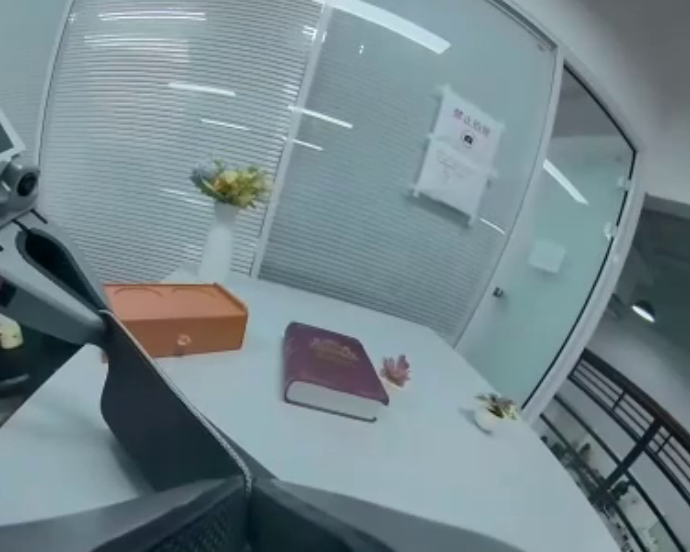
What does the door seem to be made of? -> The door seems to be made of glass with a light frame.
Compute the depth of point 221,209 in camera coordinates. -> I'd estimate 72.0 centimetres.
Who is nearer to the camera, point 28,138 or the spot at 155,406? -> That's the spot at 155,406.
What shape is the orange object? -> A rectangular box.
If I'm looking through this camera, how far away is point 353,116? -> Close to 110.3 centimetres.
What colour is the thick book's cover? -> The book's cover is dark purple.
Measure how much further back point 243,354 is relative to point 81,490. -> That's about 33.5 centimetres.
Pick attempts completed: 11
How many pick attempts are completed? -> 11 attempts
